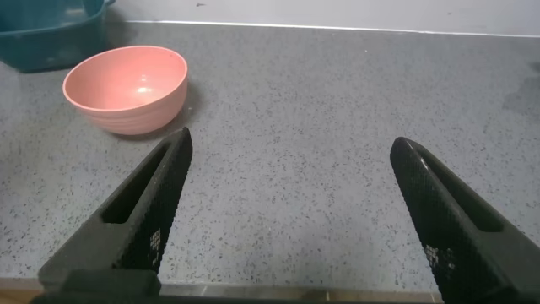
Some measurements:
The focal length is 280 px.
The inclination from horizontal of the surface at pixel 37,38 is 73 deg.
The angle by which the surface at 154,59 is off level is 69 deg.
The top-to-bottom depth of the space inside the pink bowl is 60 mm.
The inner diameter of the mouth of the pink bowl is 134 mm.
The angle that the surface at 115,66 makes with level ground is 76 deg.
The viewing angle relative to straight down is 43 deg.
